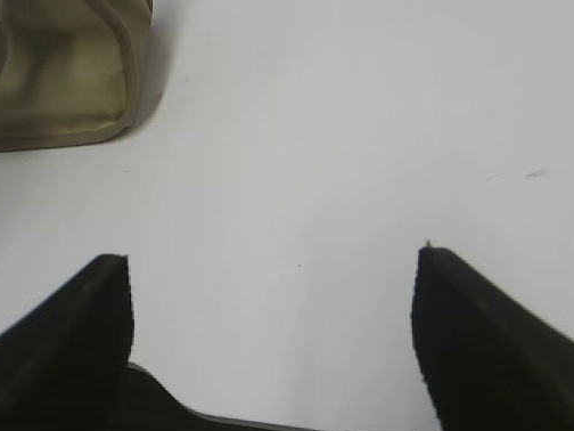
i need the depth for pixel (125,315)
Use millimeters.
Roughly 118 millimeters.
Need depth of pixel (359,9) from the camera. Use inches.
Close to 18.5 inches.
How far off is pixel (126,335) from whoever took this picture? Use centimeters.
I'd say 11.9 centimeters.
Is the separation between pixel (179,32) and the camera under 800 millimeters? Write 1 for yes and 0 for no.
1
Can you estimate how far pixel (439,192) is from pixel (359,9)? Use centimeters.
It's about 19.3 centimeters.
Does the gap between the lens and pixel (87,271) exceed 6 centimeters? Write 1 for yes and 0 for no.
1
